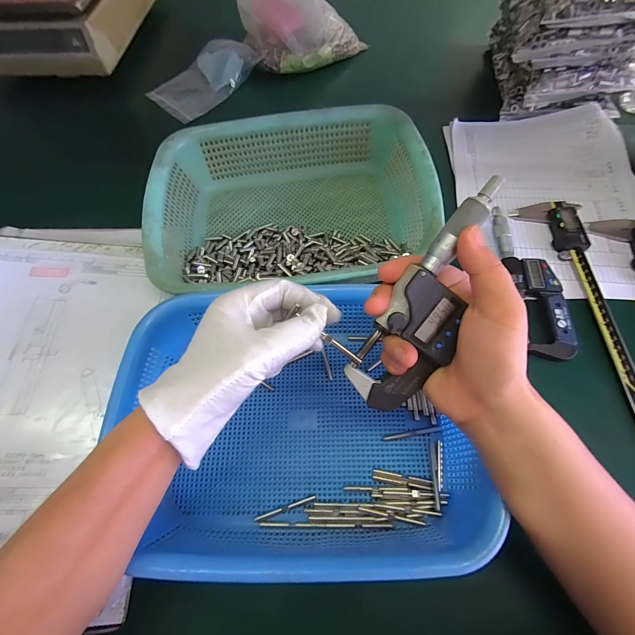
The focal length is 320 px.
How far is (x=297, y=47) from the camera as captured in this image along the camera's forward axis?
524 mm

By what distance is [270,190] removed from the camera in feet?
1.44

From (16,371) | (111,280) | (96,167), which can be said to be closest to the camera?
(16,371)

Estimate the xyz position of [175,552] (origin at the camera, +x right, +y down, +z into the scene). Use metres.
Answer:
(-0.097, 0.160, 0.221)

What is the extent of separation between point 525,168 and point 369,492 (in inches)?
17.70

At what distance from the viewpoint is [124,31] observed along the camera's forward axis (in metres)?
0.58

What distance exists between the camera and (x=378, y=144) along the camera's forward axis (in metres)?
0.40

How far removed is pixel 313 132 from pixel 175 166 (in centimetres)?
17.0

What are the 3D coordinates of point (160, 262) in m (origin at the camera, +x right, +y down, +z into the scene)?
(-0.156, -0.055, 0.321)

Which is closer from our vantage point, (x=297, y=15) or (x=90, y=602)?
(x=90, y=602)

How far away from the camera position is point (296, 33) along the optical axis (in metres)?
0.51

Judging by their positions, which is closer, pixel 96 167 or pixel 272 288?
pixel 272 288

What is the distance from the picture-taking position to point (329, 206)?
0.42m

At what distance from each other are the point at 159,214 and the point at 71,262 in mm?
102

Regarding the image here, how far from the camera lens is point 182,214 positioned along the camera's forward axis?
388 mm

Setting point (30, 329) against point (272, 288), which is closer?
point (272, 288)

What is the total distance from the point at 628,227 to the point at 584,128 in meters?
0.16

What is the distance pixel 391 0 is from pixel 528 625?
3.002ft

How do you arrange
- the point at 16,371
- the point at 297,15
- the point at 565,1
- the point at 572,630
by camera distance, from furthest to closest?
the point at 297,15
the point at 565,1
the point at 16,371
the point at 572,630

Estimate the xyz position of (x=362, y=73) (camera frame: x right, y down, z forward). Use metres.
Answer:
(0.083, -0.447, 0.593)

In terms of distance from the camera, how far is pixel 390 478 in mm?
278

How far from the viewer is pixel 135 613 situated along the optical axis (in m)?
0.25

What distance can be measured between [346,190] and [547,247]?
0.25 meters
